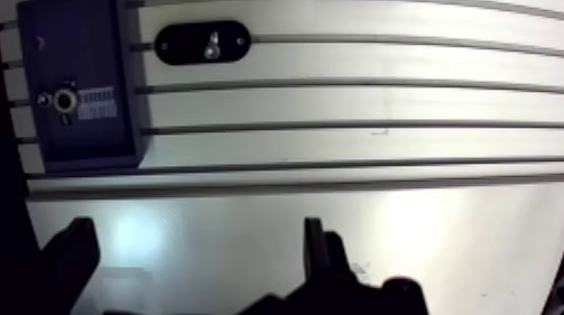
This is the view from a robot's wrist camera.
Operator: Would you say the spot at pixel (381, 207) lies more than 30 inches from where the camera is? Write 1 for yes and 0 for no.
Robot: 0
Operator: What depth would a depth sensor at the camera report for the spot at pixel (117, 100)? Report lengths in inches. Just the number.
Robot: 18.3
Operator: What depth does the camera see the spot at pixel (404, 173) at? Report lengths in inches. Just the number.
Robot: 20.6
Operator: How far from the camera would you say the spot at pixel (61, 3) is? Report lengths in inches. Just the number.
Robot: 16.5
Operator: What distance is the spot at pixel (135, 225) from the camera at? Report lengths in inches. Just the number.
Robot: 20.4
